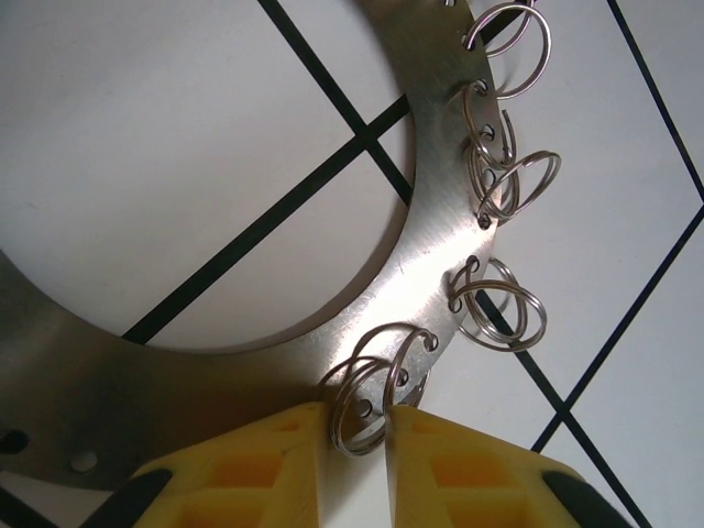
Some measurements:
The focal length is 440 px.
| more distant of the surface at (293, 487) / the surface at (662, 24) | The surface at (662, 24) |
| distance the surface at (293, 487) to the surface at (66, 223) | 0.061 m |
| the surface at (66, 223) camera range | 0.078 m |
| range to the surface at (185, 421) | 0.086 m |
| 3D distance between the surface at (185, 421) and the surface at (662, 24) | 0.189 m |
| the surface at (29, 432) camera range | 0.075 m |
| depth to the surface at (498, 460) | 0.068 m |
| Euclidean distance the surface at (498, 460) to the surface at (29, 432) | 0.080 m |
